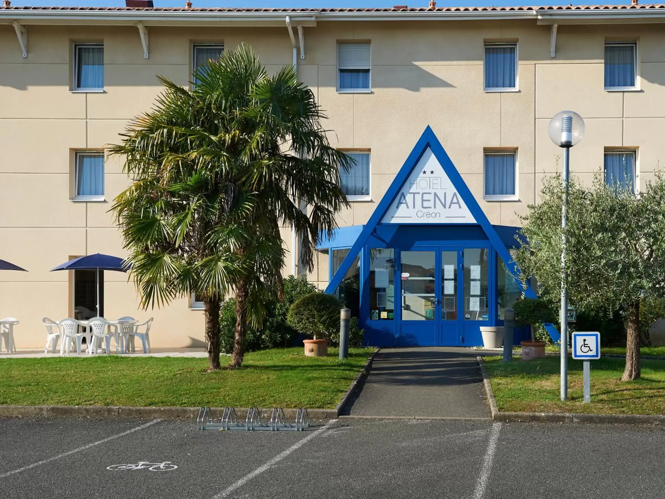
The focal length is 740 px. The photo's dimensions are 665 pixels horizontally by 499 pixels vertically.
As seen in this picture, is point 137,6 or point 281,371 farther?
point 137,6

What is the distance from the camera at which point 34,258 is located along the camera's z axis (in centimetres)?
1957

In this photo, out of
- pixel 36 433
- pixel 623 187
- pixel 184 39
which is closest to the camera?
pixel 36 433

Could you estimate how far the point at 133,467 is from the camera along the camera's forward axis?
7140 mm

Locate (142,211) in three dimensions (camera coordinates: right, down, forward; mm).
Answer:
(-3182, -644, 12339)

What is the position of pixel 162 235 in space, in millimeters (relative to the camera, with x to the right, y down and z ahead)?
(-2829, -226, 12212)

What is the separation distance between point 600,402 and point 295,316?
711 cm

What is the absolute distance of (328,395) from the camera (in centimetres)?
1084

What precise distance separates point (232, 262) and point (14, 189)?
34.6ft

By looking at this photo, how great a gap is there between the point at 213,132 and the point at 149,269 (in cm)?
267

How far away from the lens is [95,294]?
20190 mm

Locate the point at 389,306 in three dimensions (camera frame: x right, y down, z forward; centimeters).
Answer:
(137, 137, 1771)

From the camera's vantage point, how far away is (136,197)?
12.5 metres

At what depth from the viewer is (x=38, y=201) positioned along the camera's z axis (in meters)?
19.6

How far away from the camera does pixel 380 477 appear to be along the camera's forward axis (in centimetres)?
677

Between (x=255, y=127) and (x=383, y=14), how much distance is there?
7.79 meters

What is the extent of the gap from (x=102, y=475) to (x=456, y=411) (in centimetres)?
522

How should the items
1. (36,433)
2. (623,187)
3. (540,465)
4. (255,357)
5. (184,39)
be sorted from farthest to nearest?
1. (184,39)
2. (255,357)
3. (623,187)
4. (36,433)
5. (540,465)

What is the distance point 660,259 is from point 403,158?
387 inches

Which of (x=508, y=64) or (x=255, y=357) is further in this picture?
(x=508, y=64)

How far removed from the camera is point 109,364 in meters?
14.4

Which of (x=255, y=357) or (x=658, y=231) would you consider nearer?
(x=658, y=231)

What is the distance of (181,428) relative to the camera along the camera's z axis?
362 inches
